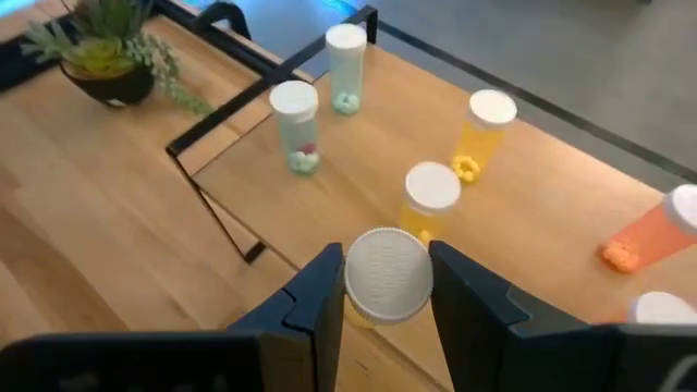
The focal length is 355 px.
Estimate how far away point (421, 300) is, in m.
0.094
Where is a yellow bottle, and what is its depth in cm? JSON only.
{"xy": [383, 277], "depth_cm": 9.6}
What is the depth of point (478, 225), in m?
0.226
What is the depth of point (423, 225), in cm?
19.0
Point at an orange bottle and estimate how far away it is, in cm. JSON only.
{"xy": [653, 233], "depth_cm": 18.0}
